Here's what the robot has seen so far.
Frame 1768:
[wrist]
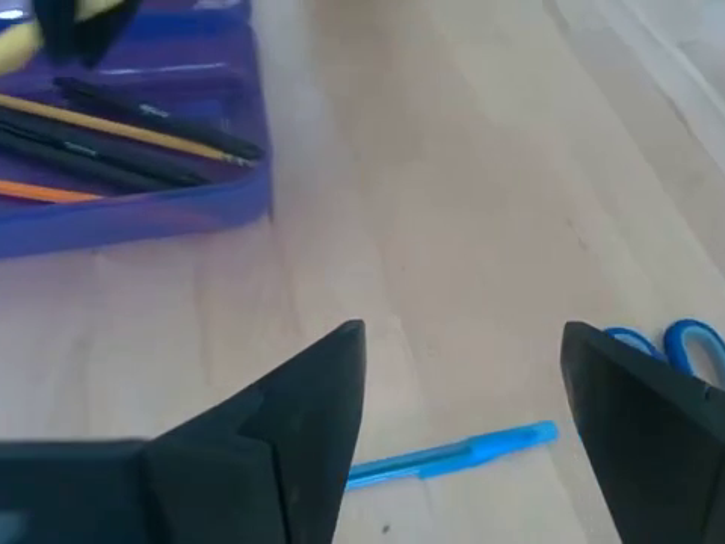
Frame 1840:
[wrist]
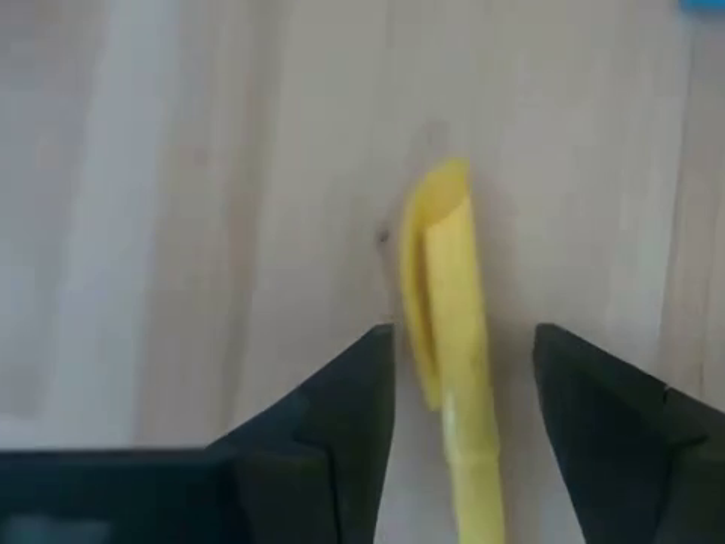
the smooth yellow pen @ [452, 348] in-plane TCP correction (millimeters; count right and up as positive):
-4, 5
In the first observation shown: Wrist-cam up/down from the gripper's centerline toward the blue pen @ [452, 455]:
down
